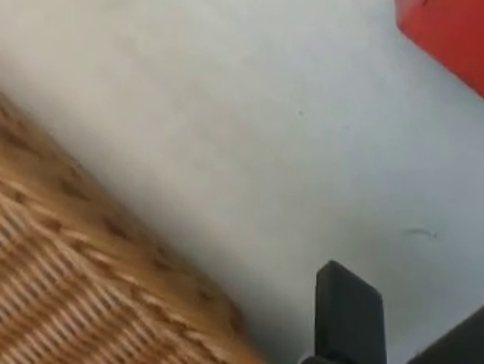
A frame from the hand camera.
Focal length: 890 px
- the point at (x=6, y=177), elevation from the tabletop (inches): 2.6
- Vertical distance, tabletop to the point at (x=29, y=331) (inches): 0.7
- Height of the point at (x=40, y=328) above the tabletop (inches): 0.7
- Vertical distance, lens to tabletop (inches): 12.8
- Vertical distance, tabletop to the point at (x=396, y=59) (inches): 0.0
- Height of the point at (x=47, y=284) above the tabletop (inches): 0.7
